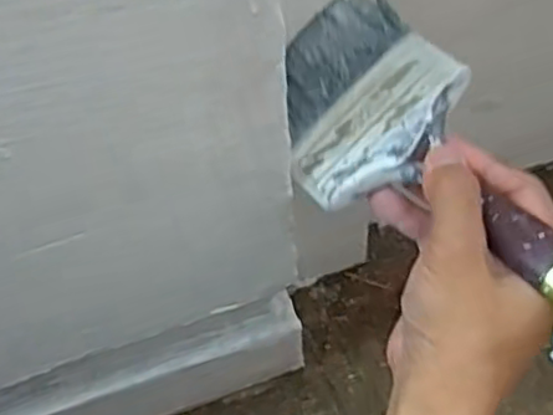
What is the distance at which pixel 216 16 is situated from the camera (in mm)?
300

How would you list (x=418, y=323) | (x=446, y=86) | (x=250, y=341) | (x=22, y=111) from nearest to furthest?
(x=22, y=111), (x=418, y=323), (x=446, y=86), (x=250, y=341)

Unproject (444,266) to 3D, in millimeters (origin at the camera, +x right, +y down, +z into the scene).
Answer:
(70, 25, 327)

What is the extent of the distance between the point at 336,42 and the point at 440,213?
122mm

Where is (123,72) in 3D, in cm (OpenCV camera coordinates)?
(-6.0, -5.3, 30.6)

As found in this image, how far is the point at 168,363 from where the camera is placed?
19.67 inches

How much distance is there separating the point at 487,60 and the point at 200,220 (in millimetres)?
245

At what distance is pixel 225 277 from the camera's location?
439mm

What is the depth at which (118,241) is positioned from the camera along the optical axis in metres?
0.382

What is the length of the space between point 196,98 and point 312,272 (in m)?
0.290

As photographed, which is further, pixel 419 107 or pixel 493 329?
pixel 419 107

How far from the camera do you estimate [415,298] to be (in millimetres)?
333

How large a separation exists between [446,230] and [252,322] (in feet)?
0.694

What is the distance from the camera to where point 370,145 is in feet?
1.260

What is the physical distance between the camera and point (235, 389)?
545 mm

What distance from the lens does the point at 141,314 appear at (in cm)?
43.7

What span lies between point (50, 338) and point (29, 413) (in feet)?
0.293

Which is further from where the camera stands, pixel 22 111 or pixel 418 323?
pixel 418 323

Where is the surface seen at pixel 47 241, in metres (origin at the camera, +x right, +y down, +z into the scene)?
(-0.106, 0.016, 0.364)

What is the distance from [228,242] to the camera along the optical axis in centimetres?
41.5

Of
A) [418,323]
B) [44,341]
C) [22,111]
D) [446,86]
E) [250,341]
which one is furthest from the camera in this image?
[250,341]

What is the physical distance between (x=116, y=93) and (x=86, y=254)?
0.330 feet

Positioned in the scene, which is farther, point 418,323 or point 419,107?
point 419,107
